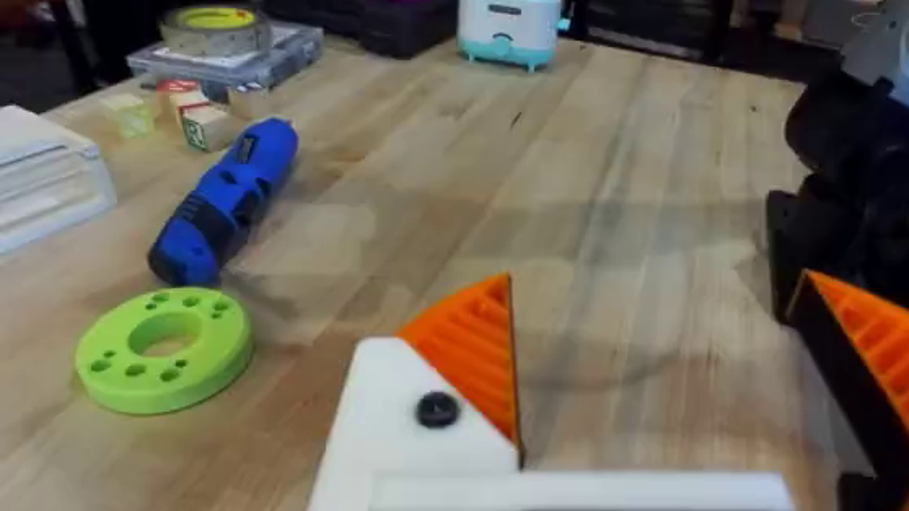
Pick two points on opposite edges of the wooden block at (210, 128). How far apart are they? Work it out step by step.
True size ≈ 4.0 cm
Edge pixels: (210, 106), (210, 150)
Apparent size = 150 − 106 = 44 px
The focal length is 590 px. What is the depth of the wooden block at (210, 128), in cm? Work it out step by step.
Depth = focal length × true size / apparent size = 590 × 4.0 / 44 = 53.6 cm
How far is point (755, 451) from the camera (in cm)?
34.2
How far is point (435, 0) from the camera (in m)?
0.814
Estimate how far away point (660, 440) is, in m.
0.341
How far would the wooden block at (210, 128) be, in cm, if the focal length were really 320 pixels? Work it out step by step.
Depth = focal length × true size / apparent size = 320 × 4.0 / 44 = 29.1 cm
